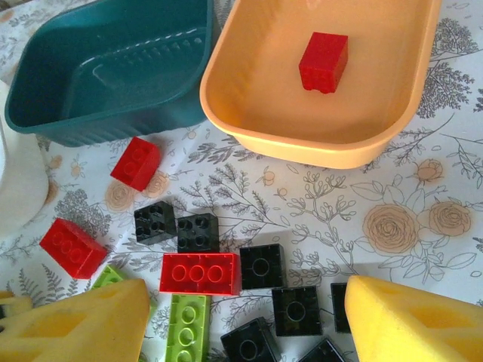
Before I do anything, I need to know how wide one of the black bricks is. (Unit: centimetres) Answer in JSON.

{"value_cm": 3.6}

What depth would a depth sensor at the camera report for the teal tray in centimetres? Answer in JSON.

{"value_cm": 38.8}

